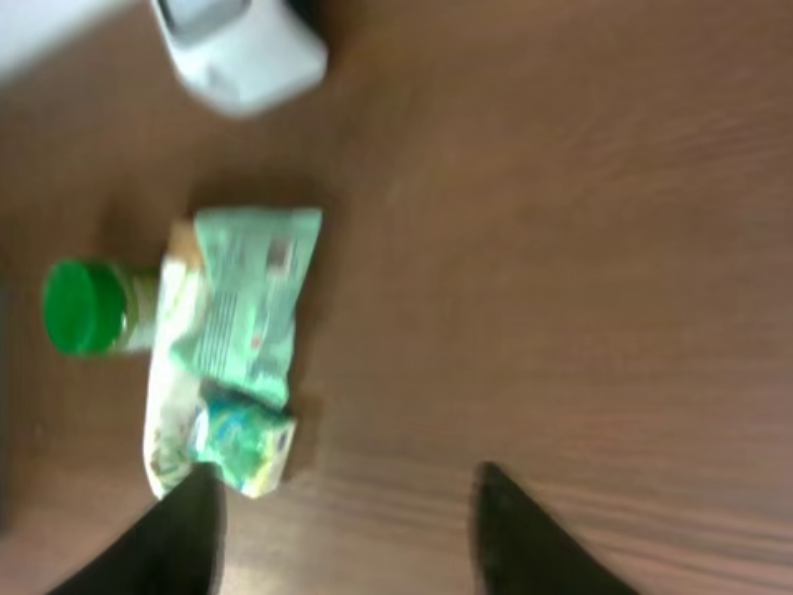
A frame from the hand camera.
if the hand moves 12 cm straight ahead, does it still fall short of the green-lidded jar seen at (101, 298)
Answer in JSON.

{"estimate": true}

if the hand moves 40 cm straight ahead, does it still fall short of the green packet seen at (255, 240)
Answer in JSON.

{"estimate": false}

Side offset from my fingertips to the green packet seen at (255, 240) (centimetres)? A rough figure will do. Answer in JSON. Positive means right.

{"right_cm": -5}

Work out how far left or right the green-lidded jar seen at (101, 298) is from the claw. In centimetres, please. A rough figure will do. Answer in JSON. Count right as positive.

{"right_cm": -16}

